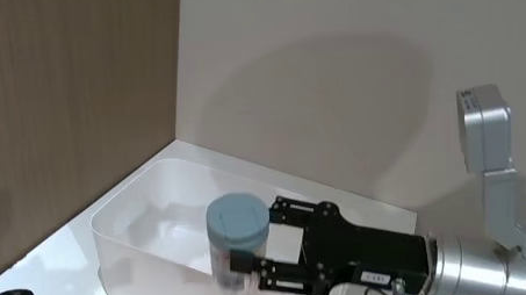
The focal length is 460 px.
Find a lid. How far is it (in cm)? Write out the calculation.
Location: (237, 218)
Endpoints: (207, 221), (268, 221)
Apparent size = 268 − 207 = 61 px
Actual size ≈ 4.8 cm
Distance from the camera = focal length × actual size ÷ apparent size = 460 × 4.8 ÷ 61 = 36.2 cm
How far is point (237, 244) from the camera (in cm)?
35.2
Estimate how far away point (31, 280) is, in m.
0.593
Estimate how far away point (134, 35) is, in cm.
70.0
